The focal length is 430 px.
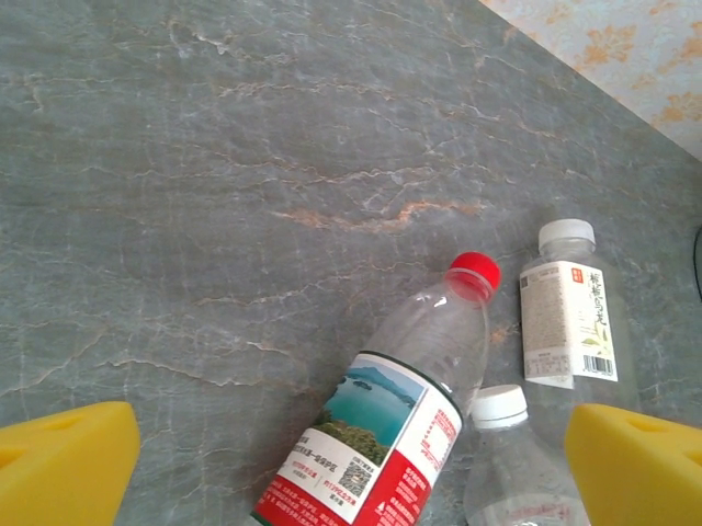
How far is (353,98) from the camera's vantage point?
0.315m

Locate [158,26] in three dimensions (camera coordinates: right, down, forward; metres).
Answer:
(-0.113, -0.143, 0.257)

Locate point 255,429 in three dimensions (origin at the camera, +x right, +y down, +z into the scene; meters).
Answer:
(-0.046, 0.084, 0.219)

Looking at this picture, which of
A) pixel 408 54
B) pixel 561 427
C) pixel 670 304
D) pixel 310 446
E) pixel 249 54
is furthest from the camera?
pixel 670 304

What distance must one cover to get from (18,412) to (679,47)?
2.077 feet

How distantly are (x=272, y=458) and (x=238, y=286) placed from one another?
9.1 centimetres

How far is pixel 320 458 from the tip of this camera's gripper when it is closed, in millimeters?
104

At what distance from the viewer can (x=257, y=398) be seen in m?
0.224

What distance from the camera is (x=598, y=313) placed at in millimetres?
297

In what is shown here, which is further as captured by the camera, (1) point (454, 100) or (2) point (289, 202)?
(1) point (454, 100)

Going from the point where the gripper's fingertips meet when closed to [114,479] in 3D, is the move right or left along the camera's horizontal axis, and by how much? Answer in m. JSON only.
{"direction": "left", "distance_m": 0.048}

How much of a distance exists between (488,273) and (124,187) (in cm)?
21.2

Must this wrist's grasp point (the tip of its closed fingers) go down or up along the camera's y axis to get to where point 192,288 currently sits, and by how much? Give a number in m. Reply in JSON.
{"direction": "up", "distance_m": 0.022}

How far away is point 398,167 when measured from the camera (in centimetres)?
31.7

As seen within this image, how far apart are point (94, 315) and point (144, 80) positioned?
0.136 metres

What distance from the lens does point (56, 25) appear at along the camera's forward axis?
0.752 ft

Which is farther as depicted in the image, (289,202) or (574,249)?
(574,249)

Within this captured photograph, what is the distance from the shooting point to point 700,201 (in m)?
0.546

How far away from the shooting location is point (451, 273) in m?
0.270

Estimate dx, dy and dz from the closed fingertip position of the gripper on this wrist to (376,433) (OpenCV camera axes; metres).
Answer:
(0.012, 0.040, 0.095)

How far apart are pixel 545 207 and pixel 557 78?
17.8 cm

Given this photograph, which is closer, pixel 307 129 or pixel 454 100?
pixel 307 129

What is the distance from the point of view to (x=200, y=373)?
0.214 meters

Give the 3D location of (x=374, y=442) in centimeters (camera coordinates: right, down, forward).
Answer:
(1.3, 7.7, 18.7)

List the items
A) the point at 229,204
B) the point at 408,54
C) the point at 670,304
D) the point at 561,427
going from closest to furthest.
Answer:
the point at 229,204
the point at 561,427
the point at 408,54
the point at 670,304

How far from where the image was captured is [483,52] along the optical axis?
16.20 inches

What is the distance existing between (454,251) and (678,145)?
0.460m
